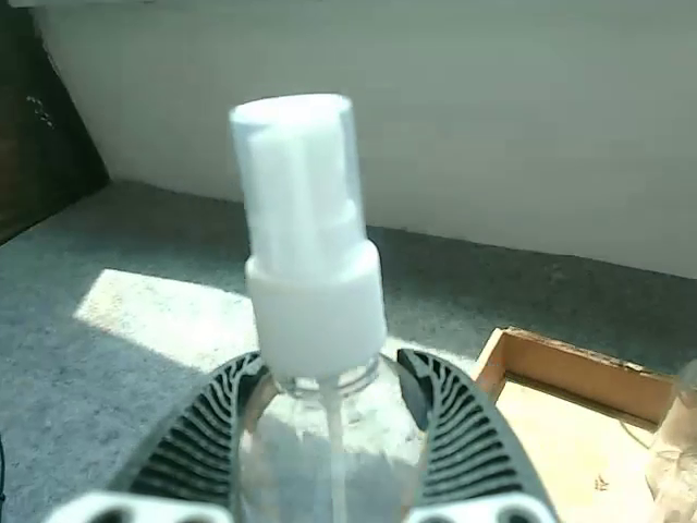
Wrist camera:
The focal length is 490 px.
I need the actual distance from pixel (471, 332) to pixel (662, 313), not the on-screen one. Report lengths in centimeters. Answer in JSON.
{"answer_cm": 15}
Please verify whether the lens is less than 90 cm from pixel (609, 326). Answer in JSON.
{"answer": true}
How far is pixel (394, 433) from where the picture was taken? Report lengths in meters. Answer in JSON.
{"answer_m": 0.09}
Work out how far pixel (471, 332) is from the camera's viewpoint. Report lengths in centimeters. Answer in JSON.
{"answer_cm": 39}
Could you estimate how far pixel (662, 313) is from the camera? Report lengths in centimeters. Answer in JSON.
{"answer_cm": 38}
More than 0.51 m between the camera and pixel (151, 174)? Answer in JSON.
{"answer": true}
